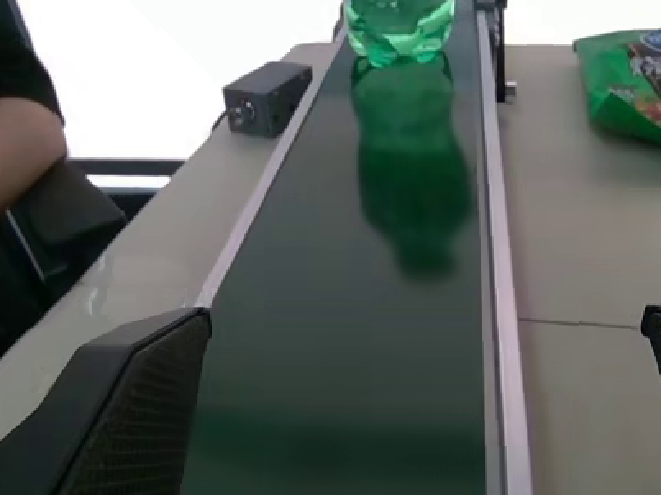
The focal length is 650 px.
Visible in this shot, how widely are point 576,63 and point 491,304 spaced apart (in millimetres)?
427

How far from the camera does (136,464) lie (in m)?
0.073

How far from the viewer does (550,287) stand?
0.301 meters

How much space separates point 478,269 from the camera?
202mm

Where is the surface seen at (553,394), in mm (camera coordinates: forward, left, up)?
(246, -87, -57)

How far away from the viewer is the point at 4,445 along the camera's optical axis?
0.065 metres

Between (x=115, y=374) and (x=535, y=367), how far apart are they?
0.218 metres

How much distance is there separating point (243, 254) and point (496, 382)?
0.099 m

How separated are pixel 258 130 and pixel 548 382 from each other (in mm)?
304

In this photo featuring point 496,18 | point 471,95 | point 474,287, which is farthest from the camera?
point 496,18

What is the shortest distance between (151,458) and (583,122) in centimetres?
43.3

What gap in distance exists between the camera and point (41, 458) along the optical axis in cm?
6.3

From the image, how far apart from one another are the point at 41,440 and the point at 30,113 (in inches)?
24.26

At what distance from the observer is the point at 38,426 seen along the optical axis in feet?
0.219

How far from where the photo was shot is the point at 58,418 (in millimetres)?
68

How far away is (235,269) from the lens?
215 mm

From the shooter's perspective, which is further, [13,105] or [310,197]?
[13,105]

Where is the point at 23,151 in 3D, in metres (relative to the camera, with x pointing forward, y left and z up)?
(0.575, 0.265, 0.083)

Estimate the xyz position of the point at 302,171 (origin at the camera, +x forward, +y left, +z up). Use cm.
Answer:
(27.3, 1.1, 3.2)

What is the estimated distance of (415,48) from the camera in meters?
0.378

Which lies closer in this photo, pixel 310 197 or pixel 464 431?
pixel 464 431

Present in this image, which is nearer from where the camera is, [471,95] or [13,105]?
[471,95]

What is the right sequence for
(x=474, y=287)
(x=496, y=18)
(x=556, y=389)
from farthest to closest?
(x=496, y=18) > (x=556, y=389) > (x=474, y=287)
